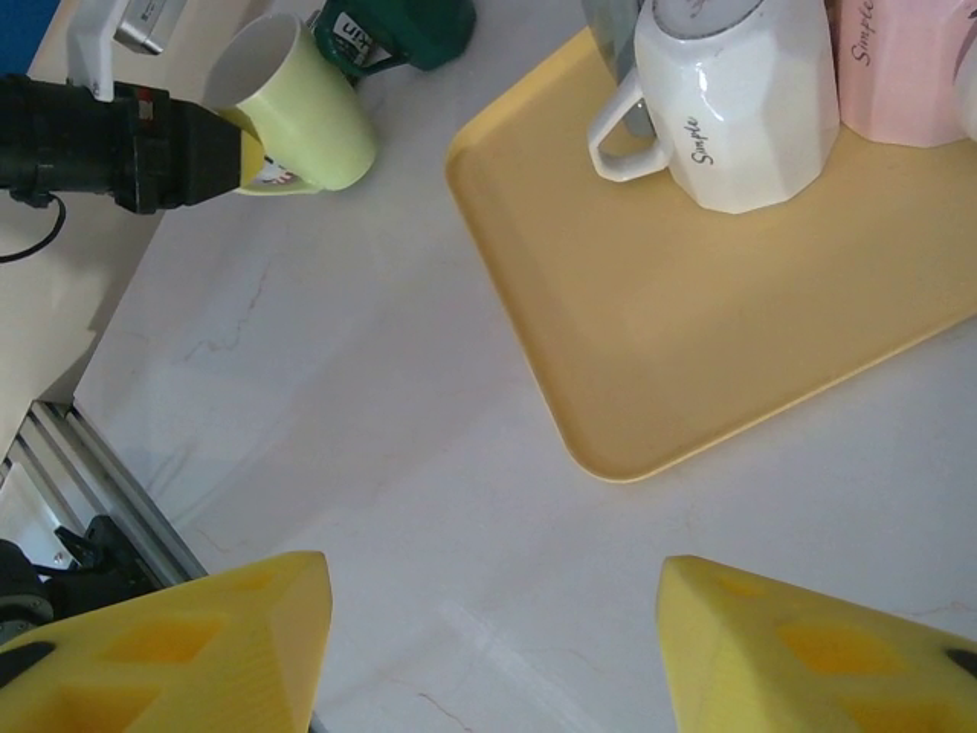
<question>Which half of the frame is the worse place to drop a tool that must not touch the part of the tray seen at (687, 336), left or right?</question>
<answer>Right</answer>
<question>After the wrist spins the camera 180 degrees about its viewing axis, where does the pale green mug seen at (306, 115) appear, right or left?</question>
<answer>Right</answer>
<question>Relative to the gripper, which way, left or right in the camera view, is the dark green mug seen at (397, 31)'s sideways misalignment?</question>
<answer>Left</answer>
